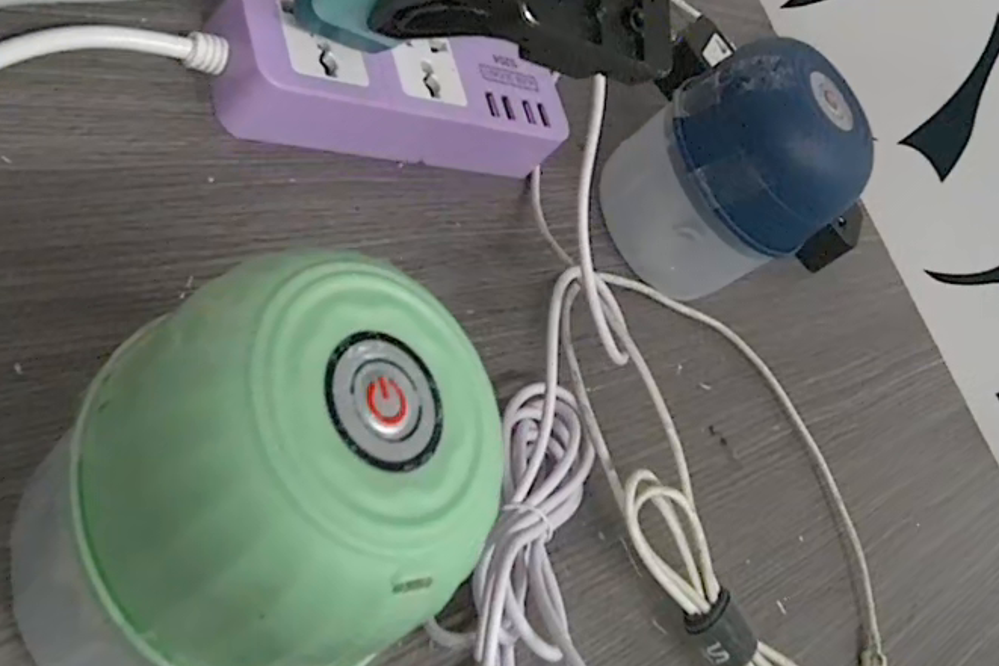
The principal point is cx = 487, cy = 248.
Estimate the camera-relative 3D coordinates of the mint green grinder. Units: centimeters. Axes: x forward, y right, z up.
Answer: [18.6, -4.7, -4.7]
